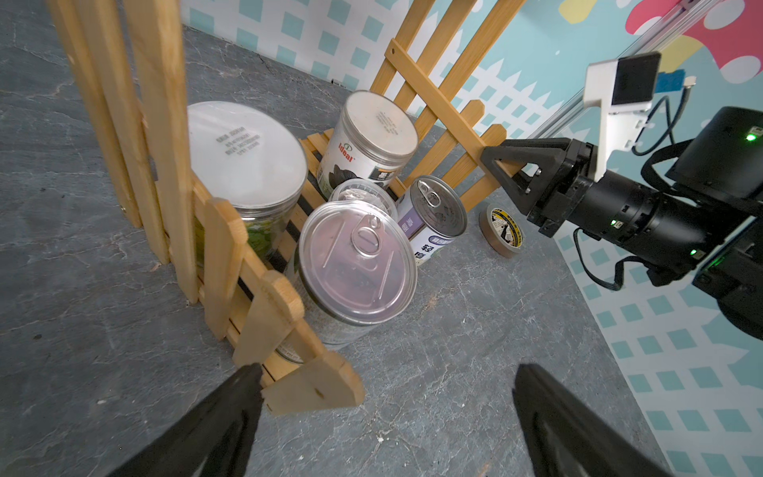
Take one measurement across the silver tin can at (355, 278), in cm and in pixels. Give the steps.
Physical size ≈ 7.1 cm
Edges: (315, 209), (381, 322)
Apparent size = √((381 - 315)² + (322 - 209)²) = 131 px
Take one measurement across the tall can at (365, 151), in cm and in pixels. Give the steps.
Physical size ≈ 7.9 cm
Edges: (331, 138), (403, 167)
Apparent size = √((403 - 331)² + (167 - 138)²) = 78 px
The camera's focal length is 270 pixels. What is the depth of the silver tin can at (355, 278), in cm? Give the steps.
Distance = focal length · physical size / apparent size = 270 · 7.1 / 131 = 14.6 cm
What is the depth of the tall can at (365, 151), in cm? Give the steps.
Distance = focal length · physical size / apparent size = 270 · 7.9 / 78 = 27.3 cm
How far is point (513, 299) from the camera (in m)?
0.44
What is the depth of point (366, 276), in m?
0.15
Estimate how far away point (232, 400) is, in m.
0.08
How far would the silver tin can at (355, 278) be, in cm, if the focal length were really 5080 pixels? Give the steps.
Distance = focal length · physical size / apparent size = 5080 · 7.1 / 131 = 275.3 cm
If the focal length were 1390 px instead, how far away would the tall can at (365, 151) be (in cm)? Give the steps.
Distance = focal length · physical size / apparent size = 1390 · 7.9 / 78 = 140.8 cm
